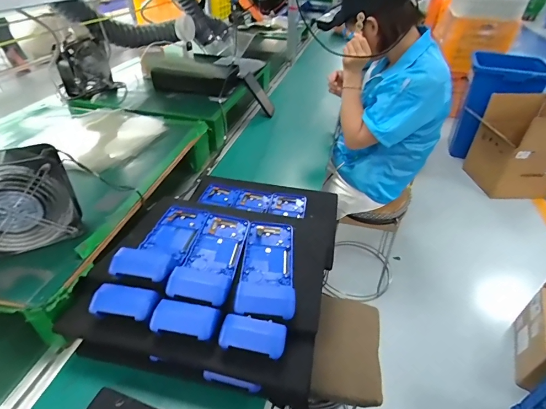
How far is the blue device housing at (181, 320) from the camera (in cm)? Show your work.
Edge pixels: (152, 313), (216, 325)
Real size ~ 8.3 cm
Size in pixels = sqrt((216 - 152)**2 + (325 - 313)**2) = 65 px
Focal length ~ 330 px
Depth = focal length * real size / size in pixels = 330 * 8.3 / 65 = 42.1 cm
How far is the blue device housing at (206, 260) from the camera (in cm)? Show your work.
Edge pixels: (220, 216), (194, 300)
Real size ~ 14.3 cm
Size in pixels = sqrt((220 - 194)**2 + (300 - 216)**2) = 88 px
Depth = focal length * real size / size in pixels = 330 * 14.3 / 88 = 53.6 cm
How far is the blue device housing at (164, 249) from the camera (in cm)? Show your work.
Edge pixels: (108, 273), (208, 214)
Real size ~ 19.3 cm
Size in pixels = sqrt((208 - 108)**2 + (273 - 214)**2) = 116 px
Depth = focal length * real size / size in pixels = 330 * 19.3 / 116 = 54.9 cm
